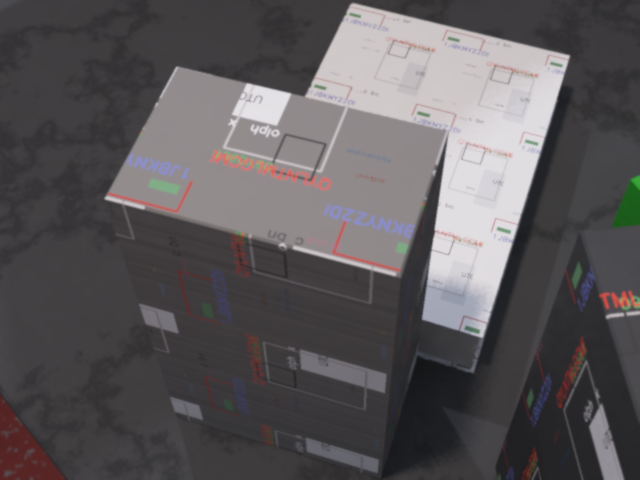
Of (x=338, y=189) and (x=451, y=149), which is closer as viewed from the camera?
(x=338, y=189)

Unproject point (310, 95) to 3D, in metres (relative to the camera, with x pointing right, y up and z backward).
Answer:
(-0.005, 0.074, -0.512)

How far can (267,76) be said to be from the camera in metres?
0.568

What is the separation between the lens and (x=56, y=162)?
21.10 inches

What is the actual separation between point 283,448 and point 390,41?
0.739 feet

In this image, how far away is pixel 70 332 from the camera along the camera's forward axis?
47.8cm

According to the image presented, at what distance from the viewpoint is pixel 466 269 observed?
0.452 meters

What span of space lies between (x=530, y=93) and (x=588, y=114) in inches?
2.19

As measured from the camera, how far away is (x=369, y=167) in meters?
0.317

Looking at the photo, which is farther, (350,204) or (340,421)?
(340,421)

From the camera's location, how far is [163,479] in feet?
1.432

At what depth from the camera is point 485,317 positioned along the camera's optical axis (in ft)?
1.439

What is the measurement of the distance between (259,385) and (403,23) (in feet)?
0.784

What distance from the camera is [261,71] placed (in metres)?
0.571

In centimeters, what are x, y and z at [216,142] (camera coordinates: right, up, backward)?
(-3.4, 3.2, -32.4)

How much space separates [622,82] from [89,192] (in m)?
0.302

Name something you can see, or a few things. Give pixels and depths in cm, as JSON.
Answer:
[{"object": "box", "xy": [281, 261], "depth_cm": 30.9}]

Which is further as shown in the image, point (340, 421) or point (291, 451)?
point (291, 451)
